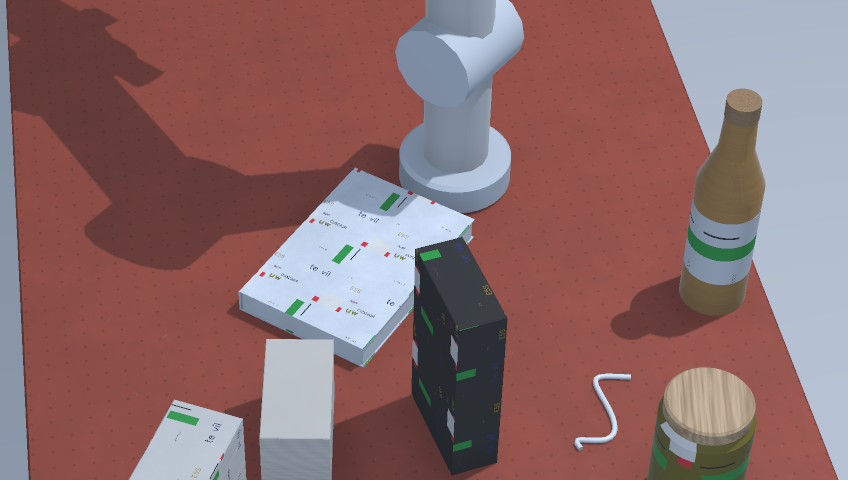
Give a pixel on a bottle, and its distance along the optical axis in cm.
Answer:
(725, 213), 181.8 cm

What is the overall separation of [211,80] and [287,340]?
1.428 feet

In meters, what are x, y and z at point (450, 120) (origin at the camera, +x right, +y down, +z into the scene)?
(0.024, -0.109, 1.938)

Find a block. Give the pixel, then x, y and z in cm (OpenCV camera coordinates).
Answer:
(297, 410), at (-10.3, 13.9, 172.2)

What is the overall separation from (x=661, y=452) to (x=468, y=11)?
42.9 cm

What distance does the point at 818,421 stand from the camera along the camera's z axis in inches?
108.19

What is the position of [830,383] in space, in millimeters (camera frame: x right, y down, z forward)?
(537, 190, 2795)

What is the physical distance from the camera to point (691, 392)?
1677 mm

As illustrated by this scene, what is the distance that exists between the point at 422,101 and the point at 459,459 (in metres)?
0.475

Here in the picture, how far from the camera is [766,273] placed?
293.7cm

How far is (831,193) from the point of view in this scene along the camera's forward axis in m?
3.055

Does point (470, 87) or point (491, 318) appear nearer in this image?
point (491, 318)

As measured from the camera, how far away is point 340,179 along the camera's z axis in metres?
2.024

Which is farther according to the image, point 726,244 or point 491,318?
point 726,244

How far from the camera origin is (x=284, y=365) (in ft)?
5.764

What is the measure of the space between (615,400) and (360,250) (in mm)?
274

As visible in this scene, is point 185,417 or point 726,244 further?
point 726,244

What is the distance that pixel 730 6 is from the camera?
132.20 inches

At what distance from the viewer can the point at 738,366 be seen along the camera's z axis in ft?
6.118
